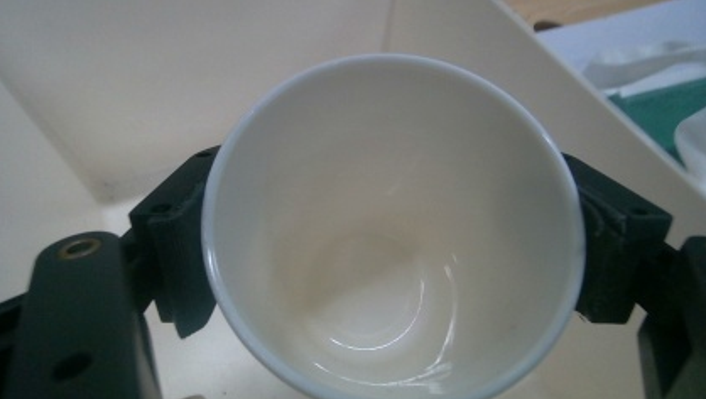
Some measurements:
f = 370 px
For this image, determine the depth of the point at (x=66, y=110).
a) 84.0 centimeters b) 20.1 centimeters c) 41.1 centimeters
b) 20.1 centimeters
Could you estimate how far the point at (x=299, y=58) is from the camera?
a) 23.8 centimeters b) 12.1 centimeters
a) 23.8 centimeters
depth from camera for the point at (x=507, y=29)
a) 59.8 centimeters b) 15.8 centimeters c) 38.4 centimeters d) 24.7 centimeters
b) 15.8 centimeters
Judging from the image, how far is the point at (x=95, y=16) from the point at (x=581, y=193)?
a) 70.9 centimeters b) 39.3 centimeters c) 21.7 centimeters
c) 21.7 centimeters
